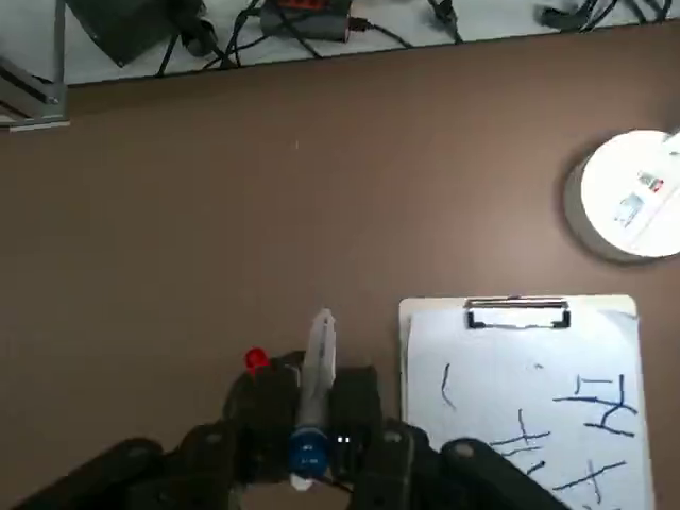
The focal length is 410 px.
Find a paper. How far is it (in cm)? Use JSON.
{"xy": [550, 397], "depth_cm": 38.0}
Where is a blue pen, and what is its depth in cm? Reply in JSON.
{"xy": [308, 462], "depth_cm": 10.8}
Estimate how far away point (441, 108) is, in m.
0.426
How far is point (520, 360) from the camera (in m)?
0.385
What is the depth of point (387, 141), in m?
0.426
